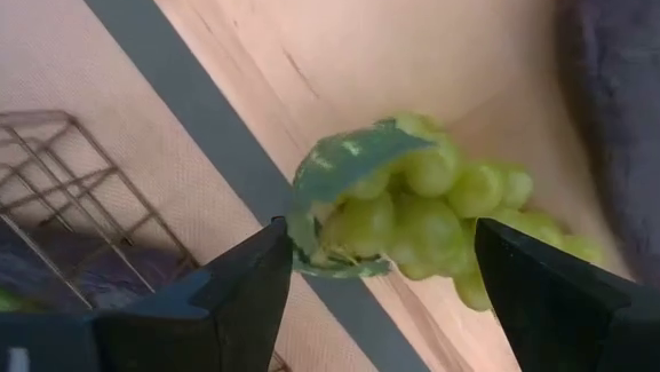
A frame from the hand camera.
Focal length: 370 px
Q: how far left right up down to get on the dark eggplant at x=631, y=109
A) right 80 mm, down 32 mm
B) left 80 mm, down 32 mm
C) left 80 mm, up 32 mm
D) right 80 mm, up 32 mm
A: D
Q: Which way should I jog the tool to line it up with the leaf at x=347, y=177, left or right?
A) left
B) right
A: A
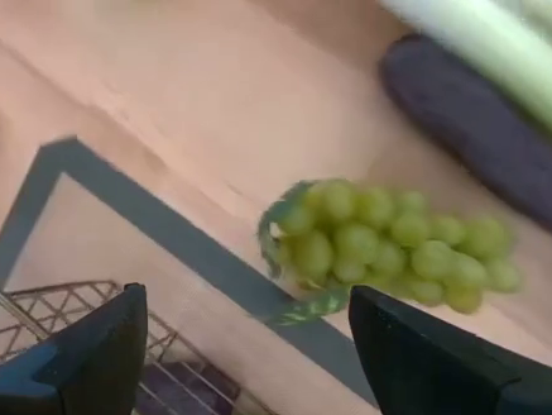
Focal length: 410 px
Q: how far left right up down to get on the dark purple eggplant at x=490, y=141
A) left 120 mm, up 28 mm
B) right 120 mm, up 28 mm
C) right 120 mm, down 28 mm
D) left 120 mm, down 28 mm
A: B
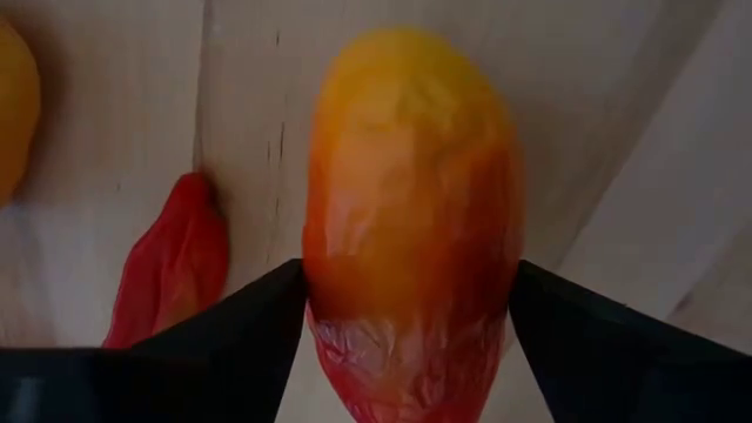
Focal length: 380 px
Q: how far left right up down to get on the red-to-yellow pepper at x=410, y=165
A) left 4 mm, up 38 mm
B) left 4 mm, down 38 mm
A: A
